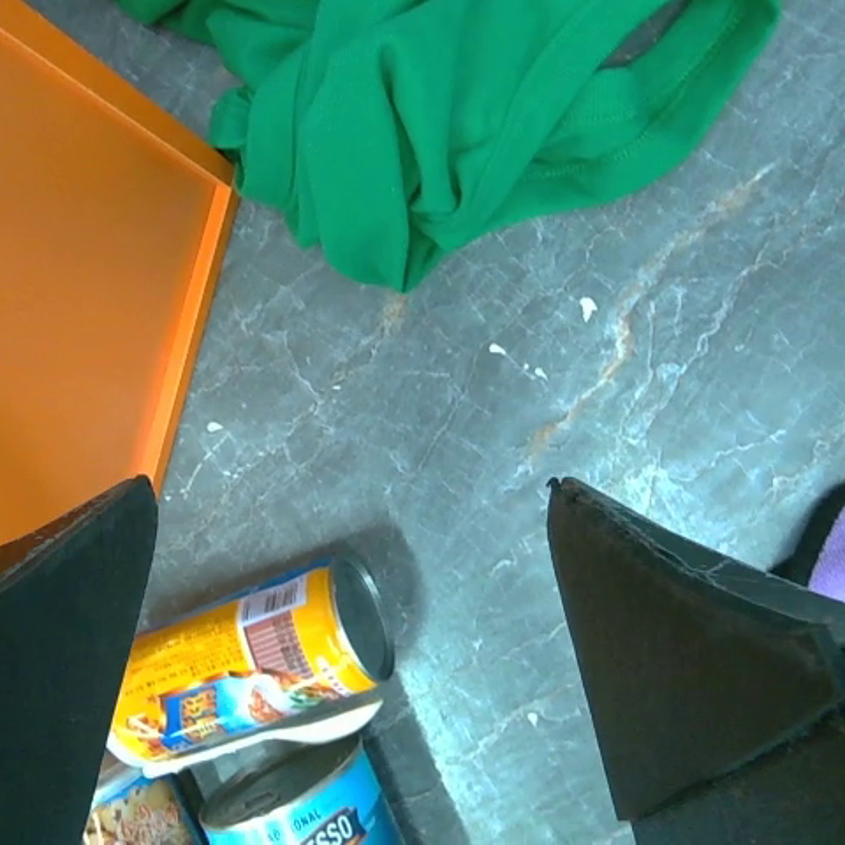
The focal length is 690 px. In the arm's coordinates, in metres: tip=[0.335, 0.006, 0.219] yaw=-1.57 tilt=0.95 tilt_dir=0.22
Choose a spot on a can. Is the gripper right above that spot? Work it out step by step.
Can: pixel (315, 796)
Where the gripper would land: (469, 467)
Gap right in the picture ≈ -0.058 m
Gap up in the picture ≈ -0.142 m
Picture right, in the arm's axes = (cos(yaw), sin(yaw)) = (cos(-1.57), sin(-1.57)) = (0.001, -1.000)
Picture up, in the arm's axes = (-sin(yaw), cos(yaw)) = (1.000, 0.001)
Move = gap right × picture right + gap up × picture up = -0.058 × (0.001, -1.000) + (-0.142) × (1.000, 0.001) = (-0.142, 0.058) m
Target = tip + move = (0.335, 0.006) + (-0.142, 0.058) = (0.193, 0.064) m
Length of the move = √((-0.142)² + 0.058²) = 0.153 m
Lined up (within 0.02 m)? 0.153 ≥ 0.02, so no
